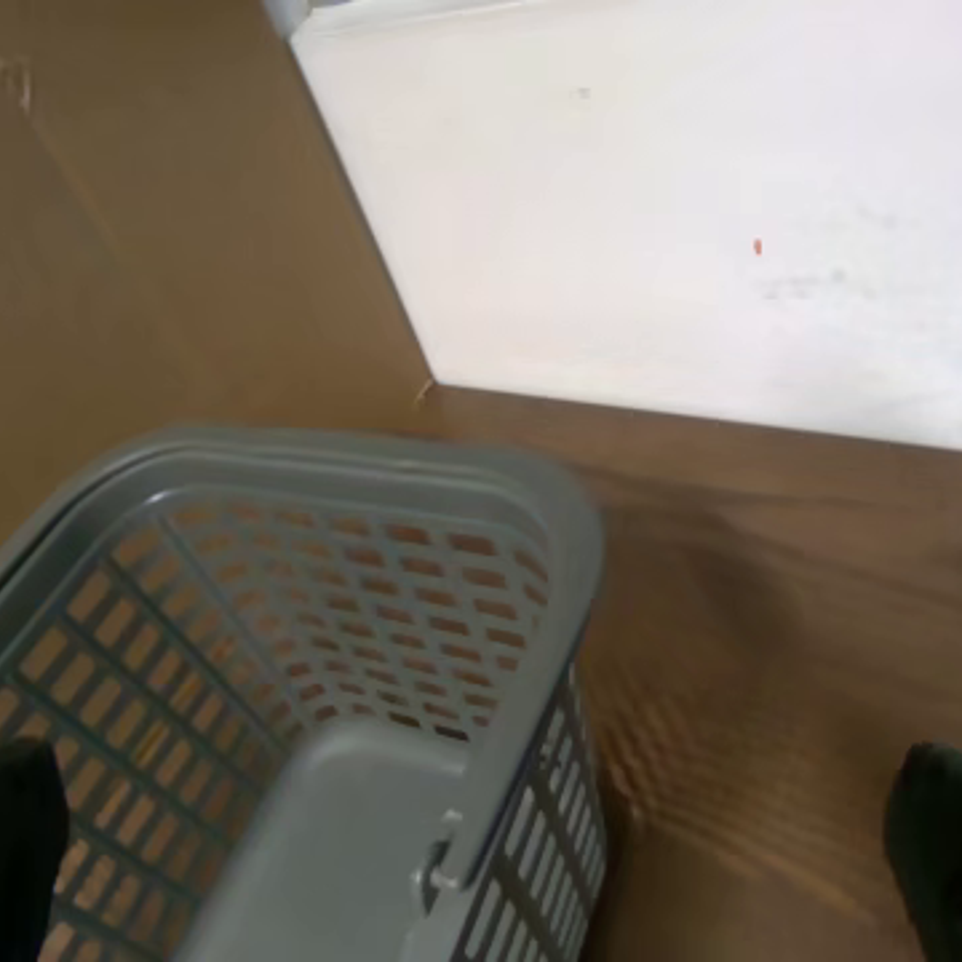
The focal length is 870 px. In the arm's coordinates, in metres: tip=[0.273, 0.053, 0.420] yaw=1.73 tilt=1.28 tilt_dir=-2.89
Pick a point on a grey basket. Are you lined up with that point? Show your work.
Grey basket: at (276, 615)
Spot straight below the gripper: below the picture
Offset right in the picture ≈ -0.201 m
Offset up in the picture ≈ 0.276 m
Picture right, in the arm's axes = (cos(yaw), sin(yaw)) = (cos(1.73), sin(1.73)) = (-0.159, 0.987)
Picture up, in the arm's axes = (-sin(yaw), cos(yaw)) = (-0.987, -0.159)
Move = offset right · picture right + offset up · picture up = -0.201 · (-0.159, 0.987) + 0.276 · (-0.987, -0.159) = (-0.240, -0.242) m
Target = tip + move = (0.273, 0.053) + (-0.240, -0.242) = (0.033, -0.189) m
Length of the move = √((-0.240)² + (-0.242)²) = 0.341 m
Lined up (within 0.02 m)? 0.341 ≥ 0.02, so no
